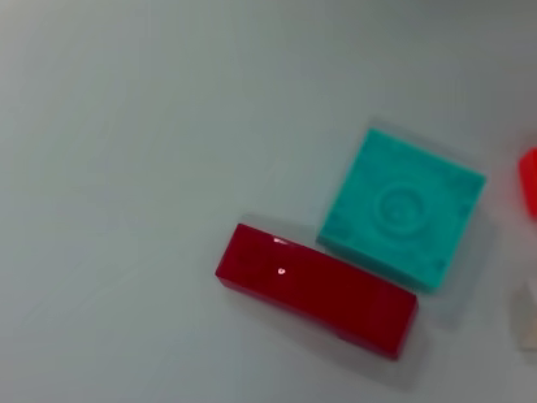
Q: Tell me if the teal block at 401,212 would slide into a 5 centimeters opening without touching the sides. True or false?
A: True
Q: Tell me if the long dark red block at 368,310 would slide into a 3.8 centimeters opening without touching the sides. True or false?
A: True
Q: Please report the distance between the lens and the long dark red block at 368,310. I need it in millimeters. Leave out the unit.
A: 192
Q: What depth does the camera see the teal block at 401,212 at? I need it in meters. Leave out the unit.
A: 0.198
